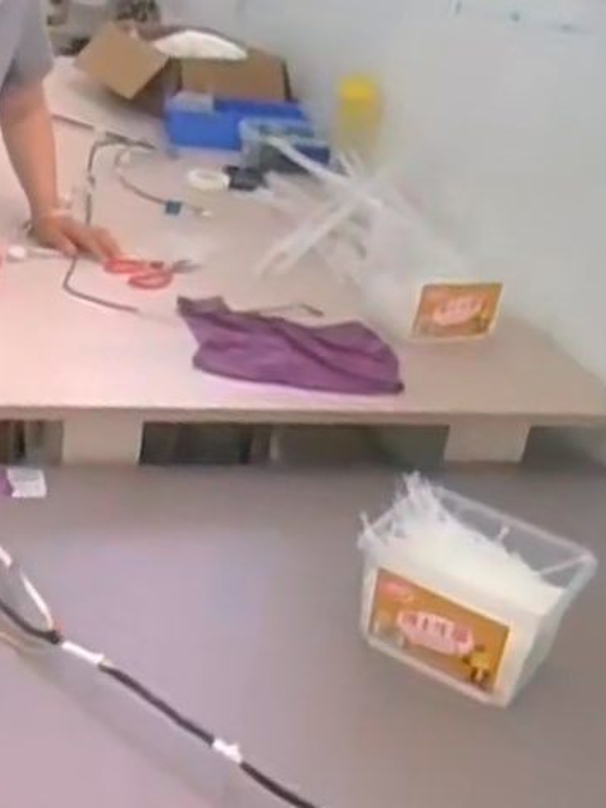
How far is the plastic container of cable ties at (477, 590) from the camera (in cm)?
111.7
